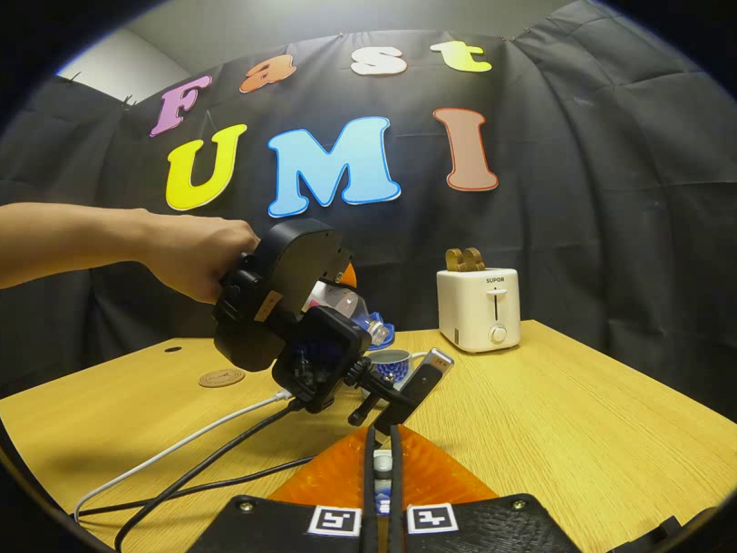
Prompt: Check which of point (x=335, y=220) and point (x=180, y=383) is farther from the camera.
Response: point (x=335, y=220)

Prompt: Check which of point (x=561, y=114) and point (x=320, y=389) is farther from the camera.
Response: point (x=561, y=114)

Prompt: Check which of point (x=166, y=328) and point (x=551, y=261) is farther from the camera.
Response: point (x=166, y=328)

